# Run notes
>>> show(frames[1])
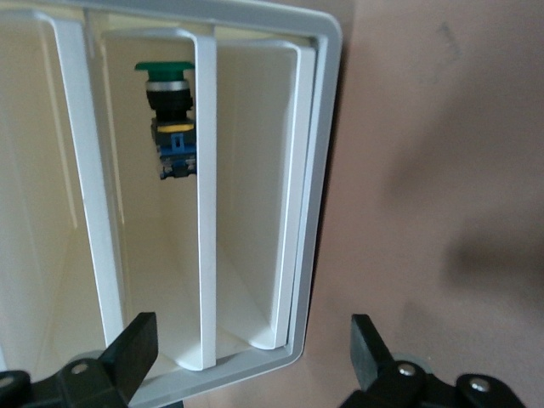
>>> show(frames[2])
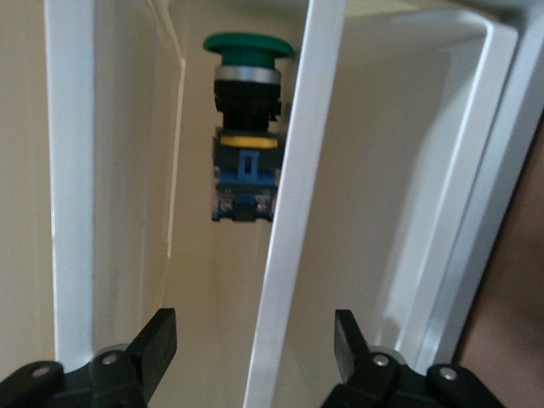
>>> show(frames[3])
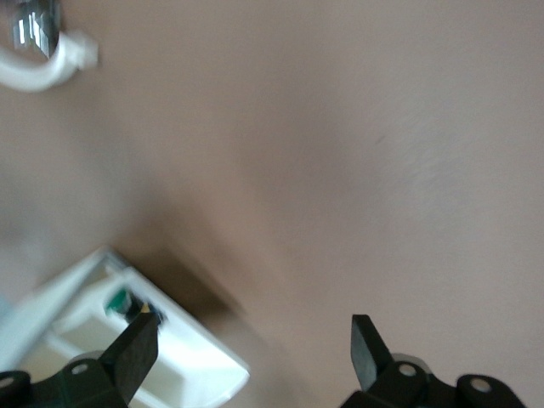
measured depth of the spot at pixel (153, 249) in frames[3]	0.527 m.
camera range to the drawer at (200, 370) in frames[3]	0.606 m.
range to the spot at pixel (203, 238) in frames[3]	0.481 m.
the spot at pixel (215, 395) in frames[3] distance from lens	0.542 m.
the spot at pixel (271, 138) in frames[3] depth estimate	0.355 m.
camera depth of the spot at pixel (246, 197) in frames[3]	0.414 m.
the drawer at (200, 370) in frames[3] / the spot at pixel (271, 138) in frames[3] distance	0.471 m.
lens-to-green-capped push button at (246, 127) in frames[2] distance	0.139 m.
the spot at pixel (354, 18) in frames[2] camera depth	0.133 m.
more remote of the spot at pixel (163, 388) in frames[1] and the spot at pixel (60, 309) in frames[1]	The spot at pixel (60, 309) in frames[1].
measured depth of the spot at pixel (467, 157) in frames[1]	0.145 m.
